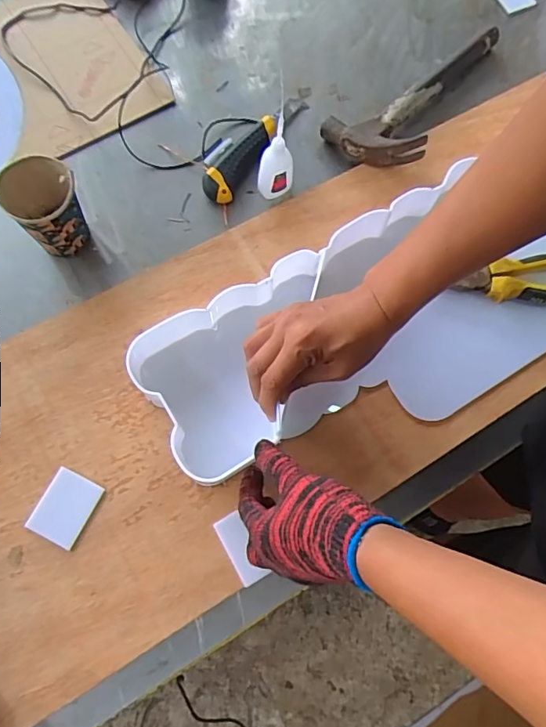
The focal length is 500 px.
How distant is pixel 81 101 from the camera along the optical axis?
2.066 ft

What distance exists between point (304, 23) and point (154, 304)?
0.479m

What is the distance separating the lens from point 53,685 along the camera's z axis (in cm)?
43.4

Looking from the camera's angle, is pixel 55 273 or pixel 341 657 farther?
pixel 341 657

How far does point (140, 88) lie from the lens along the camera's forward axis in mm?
611

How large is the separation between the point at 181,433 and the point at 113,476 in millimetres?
78

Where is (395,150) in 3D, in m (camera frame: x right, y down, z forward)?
(0.144, -0.250, 0.584)

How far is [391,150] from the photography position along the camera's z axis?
0.584 m

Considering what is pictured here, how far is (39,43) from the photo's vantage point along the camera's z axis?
65.4cm

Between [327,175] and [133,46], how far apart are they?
0.318 metres

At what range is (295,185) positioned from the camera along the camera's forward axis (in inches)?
23.82

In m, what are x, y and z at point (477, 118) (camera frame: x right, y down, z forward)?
(0.262, -0.314, 0.643)

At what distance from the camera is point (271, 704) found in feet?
3.623

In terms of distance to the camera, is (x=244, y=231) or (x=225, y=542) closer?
(x=225, y=542)

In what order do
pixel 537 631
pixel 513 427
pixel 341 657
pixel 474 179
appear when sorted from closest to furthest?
pixel 537 631 → pixel 474 179 → pixel 513 427 → pixel 341 657

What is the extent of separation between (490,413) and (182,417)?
0.322 meters

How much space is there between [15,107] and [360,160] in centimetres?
44.1

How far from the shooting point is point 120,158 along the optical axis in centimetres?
61.3

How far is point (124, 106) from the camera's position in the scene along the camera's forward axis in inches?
24.24

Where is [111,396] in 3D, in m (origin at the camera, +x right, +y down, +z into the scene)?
(-0.167, 0.034, 0.512)

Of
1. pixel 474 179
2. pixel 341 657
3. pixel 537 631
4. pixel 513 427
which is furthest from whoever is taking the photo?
pixel 341 657

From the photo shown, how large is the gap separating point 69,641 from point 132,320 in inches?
12.28

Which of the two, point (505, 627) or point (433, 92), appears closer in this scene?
point (505, 627)
